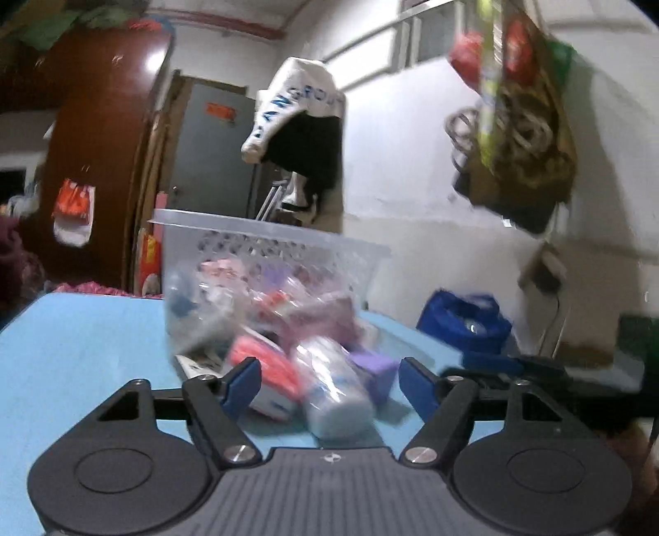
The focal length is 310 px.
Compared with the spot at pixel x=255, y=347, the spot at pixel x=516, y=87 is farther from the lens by 9.9 inches.
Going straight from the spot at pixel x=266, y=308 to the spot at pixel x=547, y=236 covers 27.6 inches.
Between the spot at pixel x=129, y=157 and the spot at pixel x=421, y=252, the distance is 83.8 inches.
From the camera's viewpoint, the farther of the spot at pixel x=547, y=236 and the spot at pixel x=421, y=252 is the spot at pixel x=421, y=252.
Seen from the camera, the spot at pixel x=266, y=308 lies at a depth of 9.8 inches.
